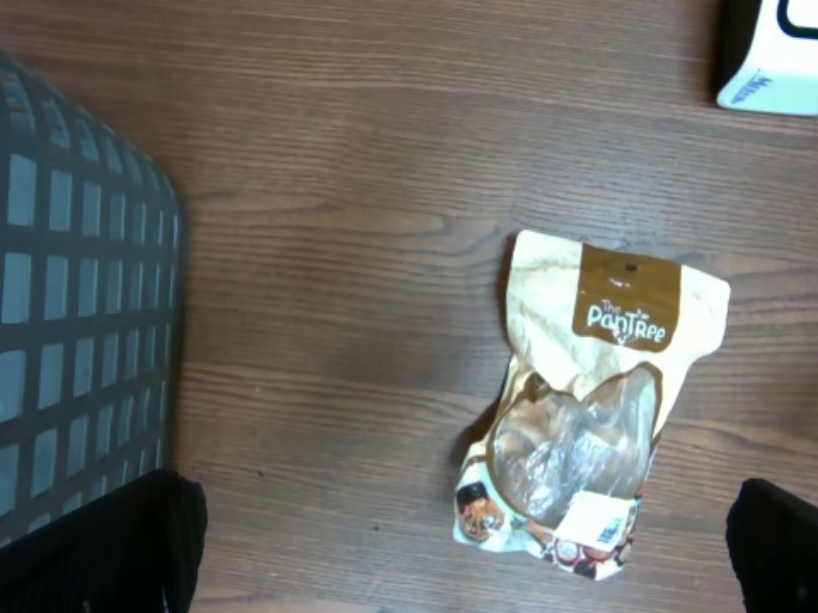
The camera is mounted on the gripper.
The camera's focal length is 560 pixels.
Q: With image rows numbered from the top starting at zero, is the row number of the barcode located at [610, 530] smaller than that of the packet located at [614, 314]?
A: no
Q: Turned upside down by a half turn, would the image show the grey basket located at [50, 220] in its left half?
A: no
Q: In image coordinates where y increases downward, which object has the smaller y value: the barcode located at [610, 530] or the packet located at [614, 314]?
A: the packet
